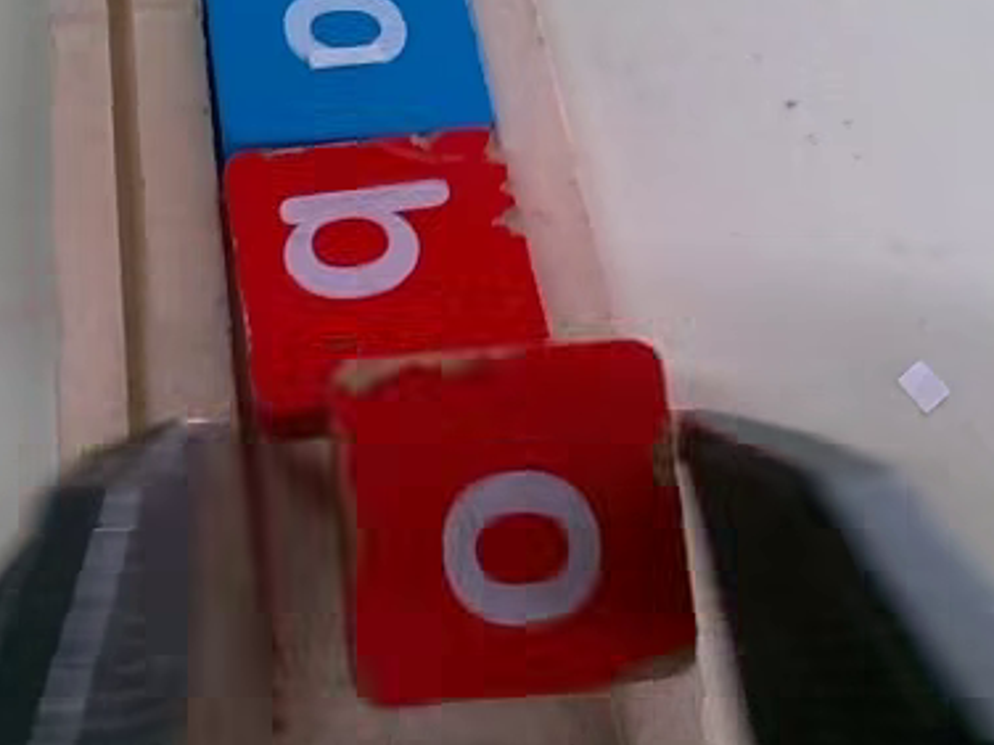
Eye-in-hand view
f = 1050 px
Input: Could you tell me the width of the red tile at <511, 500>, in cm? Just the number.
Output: 3.0
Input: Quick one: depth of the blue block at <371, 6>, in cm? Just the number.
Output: 12.1
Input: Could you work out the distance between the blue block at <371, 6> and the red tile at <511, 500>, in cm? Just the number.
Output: 6.2
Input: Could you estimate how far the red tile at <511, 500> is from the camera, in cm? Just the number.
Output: 9.4
